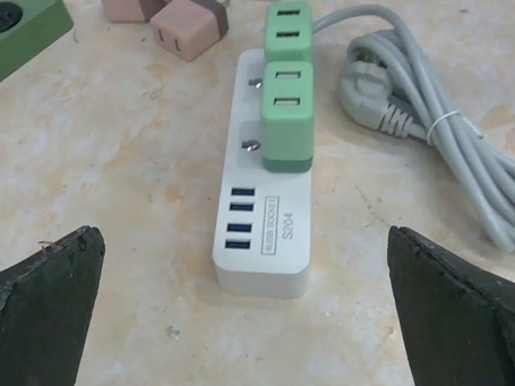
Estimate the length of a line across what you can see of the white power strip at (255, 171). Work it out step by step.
Real span ≈ 4.8 cm
Edge pixels: (223, 169), (310, 177)
Apparent span = √((310 - 223)² + (177 - 169)²) = 87 px
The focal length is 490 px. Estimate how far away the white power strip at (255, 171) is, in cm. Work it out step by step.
Depth = focal length · real span / apparent span = 490 · 4.8 / 87 = 27.0 cm
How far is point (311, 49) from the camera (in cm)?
25.9
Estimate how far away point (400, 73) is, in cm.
28.8
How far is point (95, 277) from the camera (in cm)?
14.4
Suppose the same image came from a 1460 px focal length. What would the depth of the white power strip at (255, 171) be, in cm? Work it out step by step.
Depth = focal length · real span / apparent span = 1460 · 4.8 / 87 = 80.6 cm
